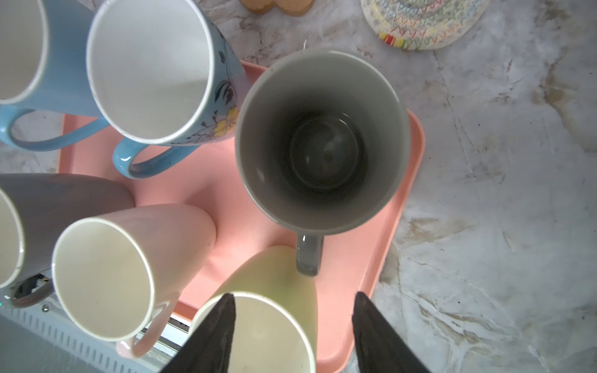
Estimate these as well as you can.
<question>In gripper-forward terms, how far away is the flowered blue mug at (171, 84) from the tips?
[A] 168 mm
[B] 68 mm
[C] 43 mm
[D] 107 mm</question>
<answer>[D]</answer>
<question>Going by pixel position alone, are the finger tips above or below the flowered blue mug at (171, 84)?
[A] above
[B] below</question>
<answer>[B]</answer>
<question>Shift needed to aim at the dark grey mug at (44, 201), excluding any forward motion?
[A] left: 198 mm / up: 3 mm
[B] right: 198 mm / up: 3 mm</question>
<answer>[A]</answer>
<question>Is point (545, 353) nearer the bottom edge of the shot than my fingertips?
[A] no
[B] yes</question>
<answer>[B]</answer>
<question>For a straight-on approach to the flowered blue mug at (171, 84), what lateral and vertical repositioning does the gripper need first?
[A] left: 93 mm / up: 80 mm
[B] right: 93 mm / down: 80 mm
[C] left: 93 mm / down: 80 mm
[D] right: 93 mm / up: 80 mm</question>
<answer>[A]</answer>
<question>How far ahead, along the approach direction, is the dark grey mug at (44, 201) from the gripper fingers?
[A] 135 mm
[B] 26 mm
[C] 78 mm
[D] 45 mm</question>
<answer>[C]</answer>
